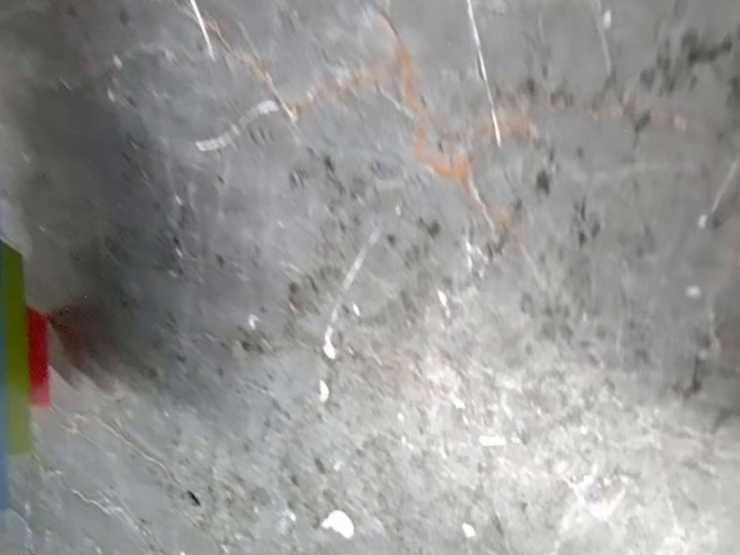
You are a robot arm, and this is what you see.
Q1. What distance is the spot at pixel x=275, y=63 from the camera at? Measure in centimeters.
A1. 17.7 cm

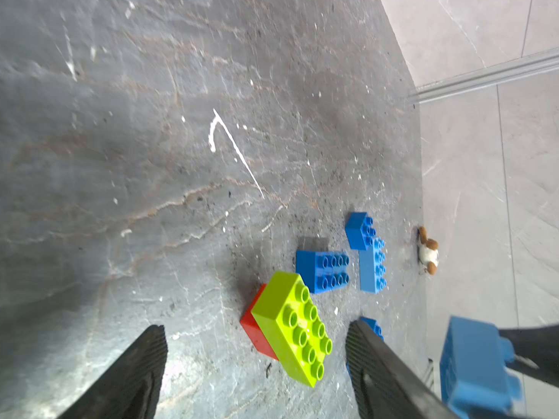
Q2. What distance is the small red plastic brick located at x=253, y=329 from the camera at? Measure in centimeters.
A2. 16.9 cm

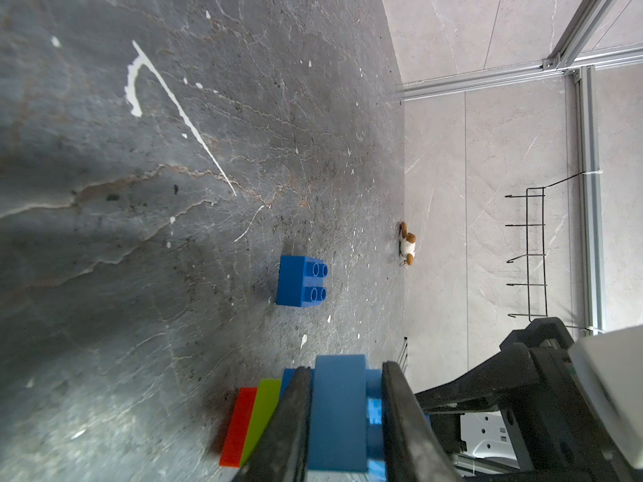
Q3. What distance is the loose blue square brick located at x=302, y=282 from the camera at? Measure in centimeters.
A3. 18.2 cm

